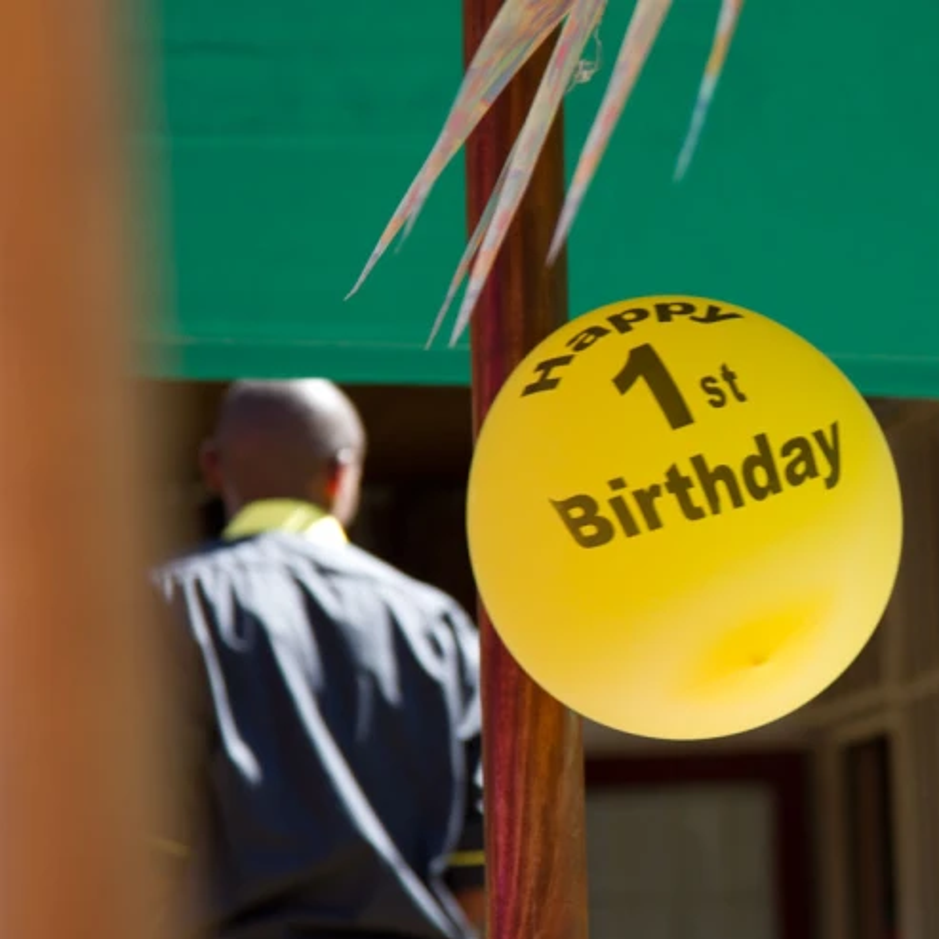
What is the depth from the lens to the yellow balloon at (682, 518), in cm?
320.3
